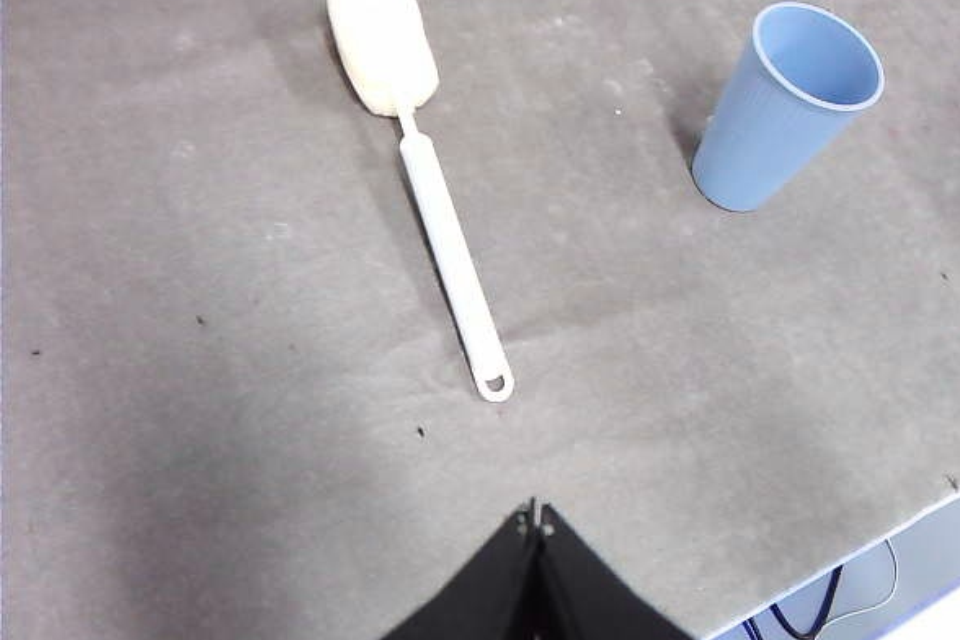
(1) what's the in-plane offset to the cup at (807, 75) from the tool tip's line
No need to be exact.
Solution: right by 169 millimetres, then up by 86 millimetres
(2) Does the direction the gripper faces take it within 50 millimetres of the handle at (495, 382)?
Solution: no
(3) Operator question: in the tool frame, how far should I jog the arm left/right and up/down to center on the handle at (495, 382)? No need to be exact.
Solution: left by 23 millimetres, then down by 71 millimetres
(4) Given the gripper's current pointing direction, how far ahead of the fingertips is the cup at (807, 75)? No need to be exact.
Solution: ~397 millimetres
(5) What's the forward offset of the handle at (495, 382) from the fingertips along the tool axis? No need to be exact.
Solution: ~270 millimetres
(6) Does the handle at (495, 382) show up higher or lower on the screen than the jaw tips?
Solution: higher
